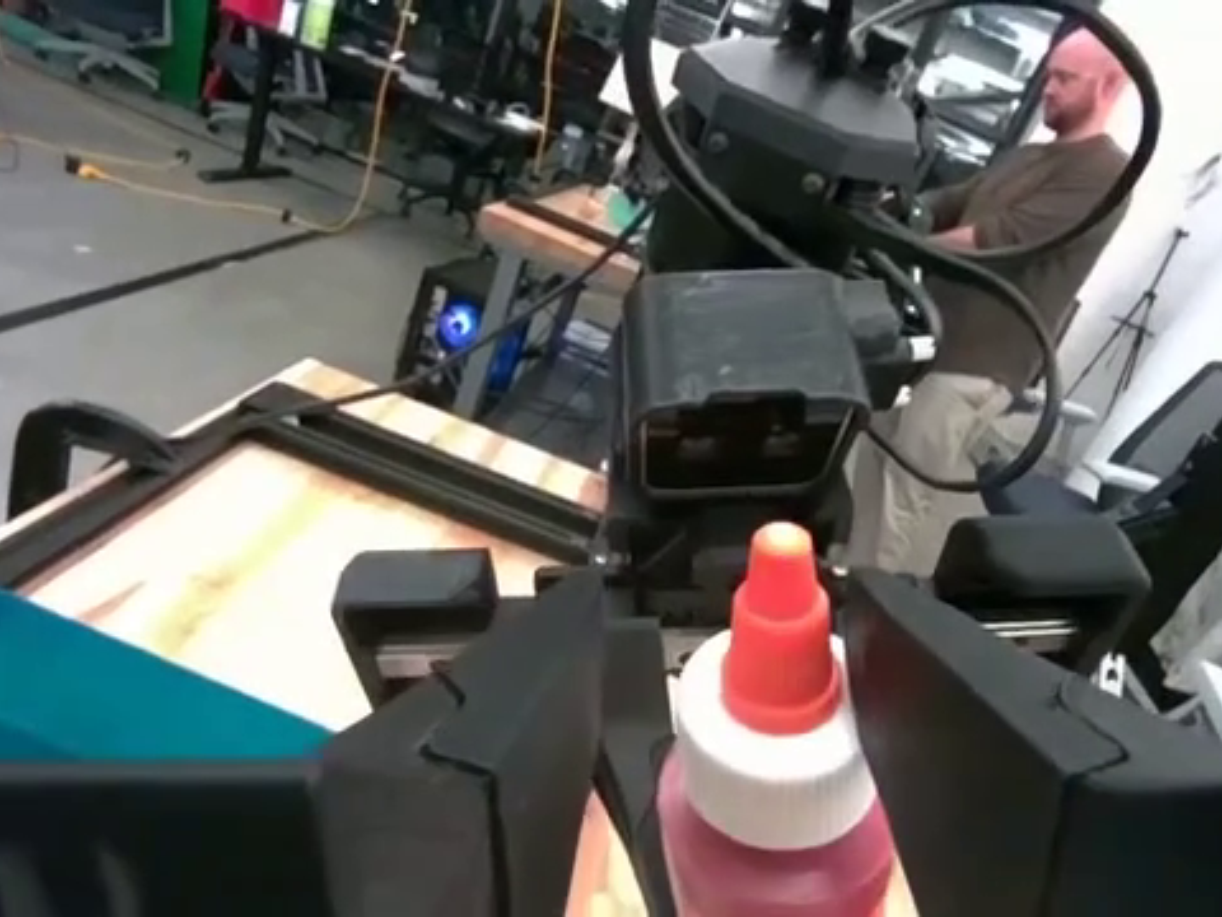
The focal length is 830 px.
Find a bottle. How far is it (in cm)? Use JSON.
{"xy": [777, 839], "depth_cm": 9.7}
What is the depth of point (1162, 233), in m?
3.521
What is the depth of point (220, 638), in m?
0.487
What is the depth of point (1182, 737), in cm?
6.2
